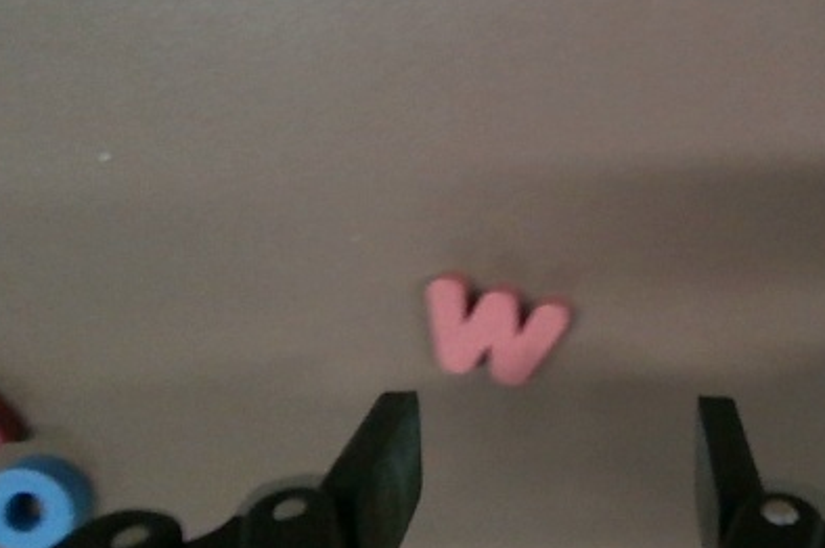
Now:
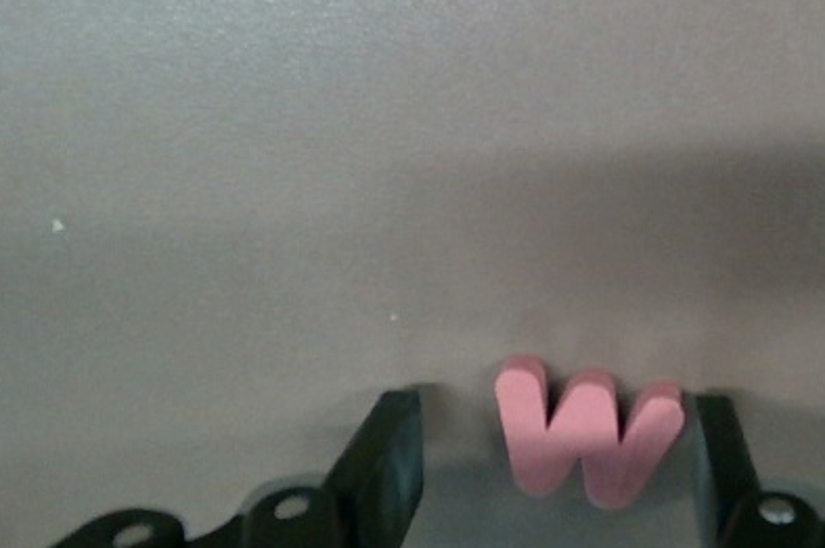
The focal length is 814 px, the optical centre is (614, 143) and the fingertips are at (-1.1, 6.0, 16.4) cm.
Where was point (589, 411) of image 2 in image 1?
[497, 313]
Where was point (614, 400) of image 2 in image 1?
[517, 306]
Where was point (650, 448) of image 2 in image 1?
[540, 341]
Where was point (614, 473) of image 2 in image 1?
[513, 358]
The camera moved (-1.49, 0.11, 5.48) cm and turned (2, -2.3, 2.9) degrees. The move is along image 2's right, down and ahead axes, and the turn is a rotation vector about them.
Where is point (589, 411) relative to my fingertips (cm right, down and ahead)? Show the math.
Match in image 1: (497, 313)
Lens distortion: small
Corrected for the turn = (497, 313) rotated by (-2, 2.3, -2.9) degrees = (539, 347)
Shift in y = 347 − 411 = -64 px
Pixels from centre = 347 − 143 = 204 px
Depth = (focal length × move down − pixels from centre × move ahead) ÷ shift = (814 × 0.11 − 204 × 5.48) ÷ (-64) = (89.54 − 1117.92) ÷ (-64) = -1028.38 ÷ (-64) = 16.1 cm
Right of the camera = (x − centre x) × depth ÷ focal length = (589 − 614) × 16.1 ÷ 814 = -0.5 cm
Down from the camera = (y − centre y) × depth ÷ focal length = (411 − 143) × 16.1 ÷ 814 = 5.3 cm
From the fingertips = (right, down, depth) − fingertips = (-0.5, 5.3, 16.1) − (-1.1, 6.0, 16.4) = (0.6, -0.7, -0.3) cm
Between the fingers? yes
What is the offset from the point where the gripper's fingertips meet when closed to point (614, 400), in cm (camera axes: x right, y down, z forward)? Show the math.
Match in image 1: (517, 306)
Lens distortion: small
Corrected for the turn = (517, 306) rotated by (-2, 2.3, -2.9) degrees = (558, 339)
Shift in y = 339 − 400 = -61 px
Pixels from centre = 339 − 143 = 196 px
Depth = (focal length × move down − pixels from centre × move ahead) ÷ shift = (814 × 0.11 − 196 × 5.48) ÷ (-61) = (89.54 − 1074.08) ÷ (-61) = -984.54 ÷ (-61) = 16.1 cm
Right of the camera = (x − centre x) × depth ÷ focal length = (614 − 614) × 16.1 ÷ 814 = 0.0 cm
Down from the camera = (y − centre y) × depth ÷ focal length = (400 − 143) × 16.1 ÷ 814 = 5.1 cm
From the fingertips = (right, down, depth) − fingertips = (0.0, 5.1, 16.1) − (-1.1, 6.0, 16.4) = (1.1, -0.9, -0.3) cm
Between the fingers? yes
